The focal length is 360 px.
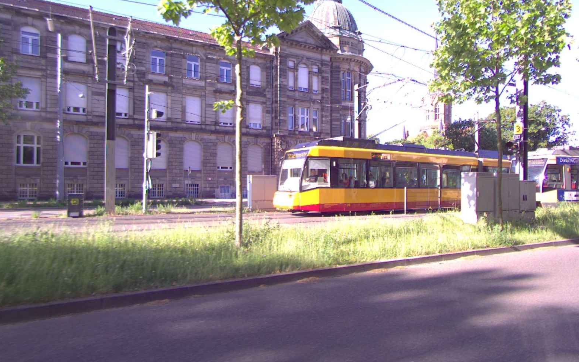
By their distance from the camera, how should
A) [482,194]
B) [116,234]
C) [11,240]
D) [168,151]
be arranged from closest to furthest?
[11,240], [116,234], [482,194], [168,151]

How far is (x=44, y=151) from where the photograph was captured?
1189 inches

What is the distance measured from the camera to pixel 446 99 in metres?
12.8

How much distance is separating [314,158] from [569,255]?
432 inches

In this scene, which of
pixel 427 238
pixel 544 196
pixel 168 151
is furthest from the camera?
pixel 168 151

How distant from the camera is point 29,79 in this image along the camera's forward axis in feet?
98.5

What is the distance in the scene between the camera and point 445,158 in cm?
2028

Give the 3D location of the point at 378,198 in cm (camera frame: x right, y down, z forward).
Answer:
(418, 81, 1741)

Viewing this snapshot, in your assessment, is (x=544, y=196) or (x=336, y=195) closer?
(x=336, y=195)

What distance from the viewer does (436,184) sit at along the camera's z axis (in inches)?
759

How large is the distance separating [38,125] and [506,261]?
34.6m

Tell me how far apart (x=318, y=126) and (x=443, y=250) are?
3702 cm

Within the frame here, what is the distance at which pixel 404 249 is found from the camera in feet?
23.4

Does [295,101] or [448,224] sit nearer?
[448,224]

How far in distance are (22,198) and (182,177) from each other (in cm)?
1411

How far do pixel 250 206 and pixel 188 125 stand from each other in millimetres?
21884

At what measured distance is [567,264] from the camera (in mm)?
6838

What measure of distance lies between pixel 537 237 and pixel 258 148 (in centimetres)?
3334

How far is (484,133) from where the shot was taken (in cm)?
6576

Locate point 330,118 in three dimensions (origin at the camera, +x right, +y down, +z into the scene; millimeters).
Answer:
(5099, -7641, 46470)

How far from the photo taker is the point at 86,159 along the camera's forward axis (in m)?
31.9

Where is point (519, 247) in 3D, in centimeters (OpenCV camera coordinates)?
(511, 143, 834)

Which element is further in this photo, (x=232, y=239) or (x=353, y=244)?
(x=353, y=244)
